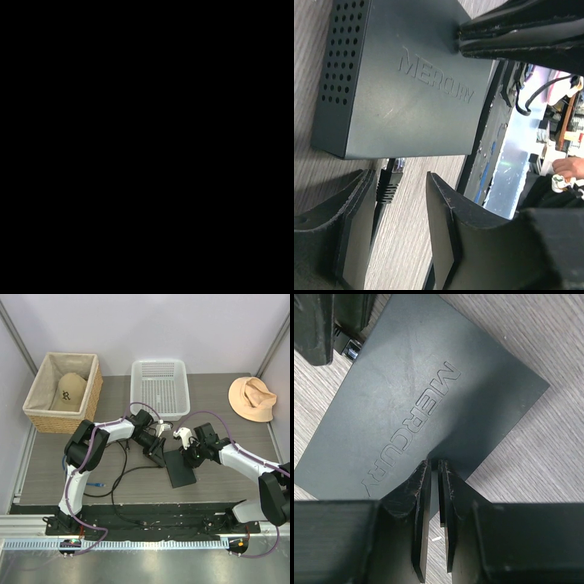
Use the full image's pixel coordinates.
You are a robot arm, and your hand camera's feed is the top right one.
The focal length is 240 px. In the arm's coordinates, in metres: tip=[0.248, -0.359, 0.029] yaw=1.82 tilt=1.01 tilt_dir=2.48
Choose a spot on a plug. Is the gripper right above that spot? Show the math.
Plug: pixel (389, 181)
Spot straight below the gripper: (396, 174)
Gap right in the picture ~ -0.006 m
Gap up in the picture ~ -0.003 m
Picture right, in the arm's axes = (cos(yaw), sin(yaw)) = (cos(1.82), sin(1.82)) = (-0.247, 0.969)
Picture up, in the arm's axes = (-sin(yaw), cos(yaw)) = (-0.969, -0.247)
Move = gap right * picture right + gap up * picture up = -0.006 * (-0.247, 0.969) + (-0.003) * (-0.969, -0.247) = (0.004, -0.005) m
New position = tip + move = (0.248, -0.359) + (0.004, -0.005) = (0.252, -0.364) m
Length of the move = sqrt(0.004**2 + (-0.005)**2) = 0.006 m
Lined up (within 0.02 m)? 0.006 < 0.02, so yes
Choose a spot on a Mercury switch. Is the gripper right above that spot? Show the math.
Mercury switch: pixel (410, 90)
Spot straight below the gripper: (396, 174)
Gap right in the picture ~ 0.000 m
Gap up in the picture ~ 0.052 m
Picture right, in the arm's axes = (cos(yaw), sin(yaw)) = (cos(1.82), sin(1.82)) = (-0.247, 0.969)
Picture up, in the arm's axes = (-sin(yaw), cos(yaw)) = (-0.969, -0.247)
Move = gap right * picture right + gap up * picture up = 0.000 * (-0.247, 0.969) + 0.052 * (-0.969, -0.247) = (-0.050, -0.013) m
New position = tip + move = (0.248, -0.359) + (-0.050, -0.013) = (0.198, -0.372) m
Length of the move = sqrt((-0.050)**2 + (-0.013)**2) = 0.052 m
Lined up (within 0.02 m)? 0.052 >= 0.02, so no
